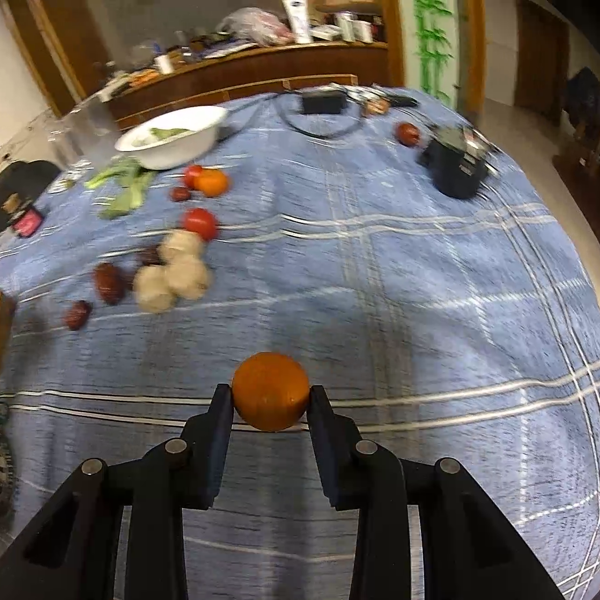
Depth estimate for the pale round at [188, 276], please. Use millimeters. Roughly is fine. Return JSON.
=> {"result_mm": 194}
Hey, how wide's the pale round at [188, 276]? Use millimeters. Roughly is fine. Return JSON.
=> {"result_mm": 29}
Could you estimate how far the white bowl is from the camera? Use millimeters. Roughly is fine. Return JSON.
=> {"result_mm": 288}
